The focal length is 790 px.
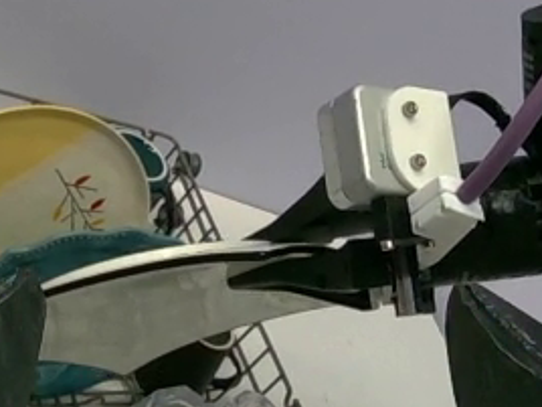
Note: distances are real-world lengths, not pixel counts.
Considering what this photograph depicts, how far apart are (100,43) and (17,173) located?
274mm

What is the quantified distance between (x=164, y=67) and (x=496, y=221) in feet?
1.93

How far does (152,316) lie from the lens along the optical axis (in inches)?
16.58

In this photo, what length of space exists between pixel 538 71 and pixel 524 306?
2.722 feet

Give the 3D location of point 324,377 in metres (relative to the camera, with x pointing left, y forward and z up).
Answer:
(-0.061, 0.895, -0.196)

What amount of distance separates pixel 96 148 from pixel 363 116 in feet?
1.24

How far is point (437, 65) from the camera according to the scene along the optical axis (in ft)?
3.19

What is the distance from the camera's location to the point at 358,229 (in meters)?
0.36

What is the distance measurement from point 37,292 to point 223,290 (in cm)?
27.7

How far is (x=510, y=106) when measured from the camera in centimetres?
105.3

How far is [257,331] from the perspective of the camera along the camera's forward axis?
877mm

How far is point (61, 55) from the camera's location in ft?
2.70

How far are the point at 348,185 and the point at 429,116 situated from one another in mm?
39

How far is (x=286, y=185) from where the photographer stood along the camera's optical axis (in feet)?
3.47

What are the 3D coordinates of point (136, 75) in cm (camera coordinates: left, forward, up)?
(14.7, 86.7, 13.9)

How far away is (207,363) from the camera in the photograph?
684 mm

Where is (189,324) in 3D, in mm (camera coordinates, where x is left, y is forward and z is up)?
(46, 442, -68)

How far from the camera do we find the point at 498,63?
39.18 inches
